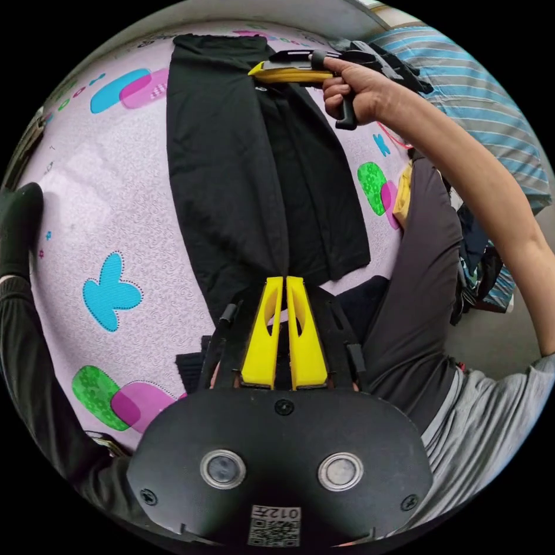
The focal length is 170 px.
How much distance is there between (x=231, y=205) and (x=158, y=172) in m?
0.12

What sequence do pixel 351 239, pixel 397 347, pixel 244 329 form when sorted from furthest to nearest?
pixel 351 239 → pixel 397 347 → pixel 244 329

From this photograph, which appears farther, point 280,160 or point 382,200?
point 382,200

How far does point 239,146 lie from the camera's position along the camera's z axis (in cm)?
19.5

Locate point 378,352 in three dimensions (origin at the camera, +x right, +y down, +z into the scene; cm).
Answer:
(17.9, 13.1, 24.1)

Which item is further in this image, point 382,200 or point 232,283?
point 382,200

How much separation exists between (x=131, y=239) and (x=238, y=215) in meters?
0.15

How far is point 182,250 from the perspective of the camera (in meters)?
0.19

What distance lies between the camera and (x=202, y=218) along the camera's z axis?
0.641 feet

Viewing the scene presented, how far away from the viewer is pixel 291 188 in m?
0.24

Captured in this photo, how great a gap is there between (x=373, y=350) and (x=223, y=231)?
31.3cm

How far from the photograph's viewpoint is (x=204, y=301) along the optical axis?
8.21 inches

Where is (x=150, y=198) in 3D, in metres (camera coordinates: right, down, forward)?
(-0.165, -0.104, 0.164)

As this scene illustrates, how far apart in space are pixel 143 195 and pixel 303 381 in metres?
0.26

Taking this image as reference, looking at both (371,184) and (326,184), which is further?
(371,184)

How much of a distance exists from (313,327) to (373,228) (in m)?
0.35

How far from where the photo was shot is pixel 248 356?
69 mm

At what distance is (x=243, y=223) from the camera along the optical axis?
20.7cm

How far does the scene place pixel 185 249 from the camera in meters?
0.19

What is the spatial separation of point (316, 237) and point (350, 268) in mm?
97

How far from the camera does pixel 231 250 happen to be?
21.1 cm

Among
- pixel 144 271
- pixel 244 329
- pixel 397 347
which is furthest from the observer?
pixel 397 347

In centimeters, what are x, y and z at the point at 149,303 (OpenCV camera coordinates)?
(-16.6, 3.2, 17.6)
